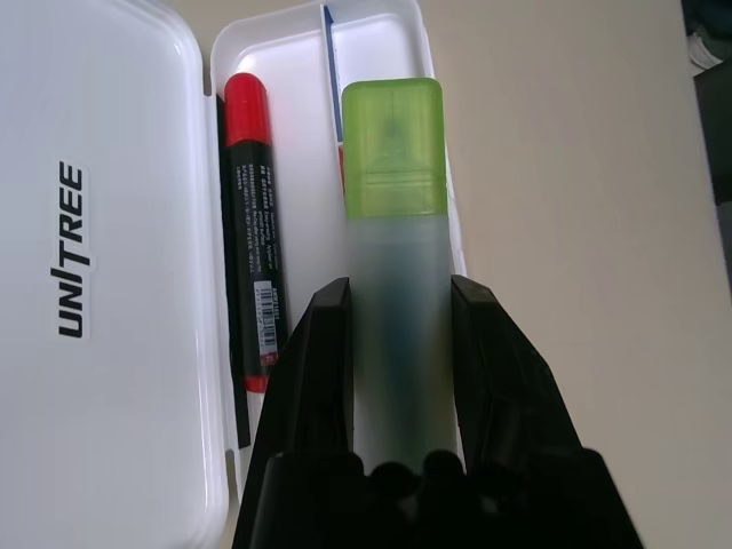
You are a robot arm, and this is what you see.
Relative to the camera, the spot at (189, 523) sits at a depth of 0.146 m.
The highlighter @ (395, 240) appears at a camera distance of 0.105 m.
The spot at (706, 47) appears at a camera distance of 0.160 m.
